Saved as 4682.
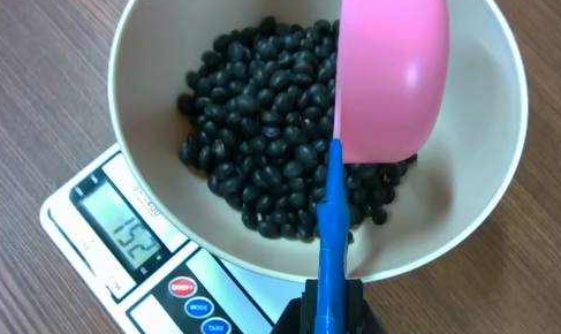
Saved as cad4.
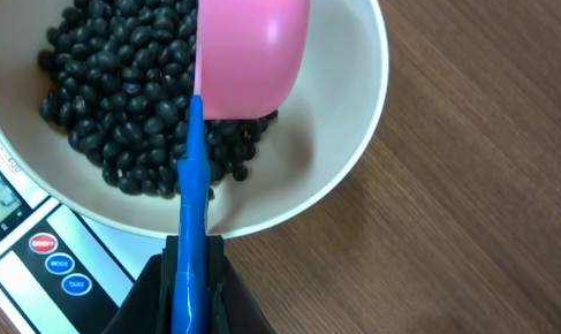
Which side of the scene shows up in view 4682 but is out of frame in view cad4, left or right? left
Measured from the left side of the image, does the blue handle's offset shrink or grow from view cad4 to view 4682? grow
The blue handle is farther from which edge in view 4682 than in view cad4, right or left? left
